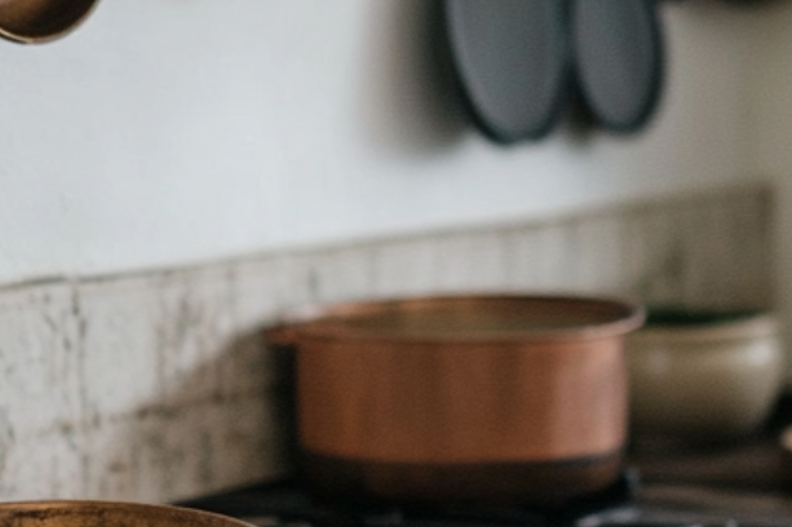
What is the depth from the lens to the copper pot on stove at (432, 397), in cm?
202.5
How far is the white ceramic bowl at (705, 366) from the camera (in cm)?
240.0
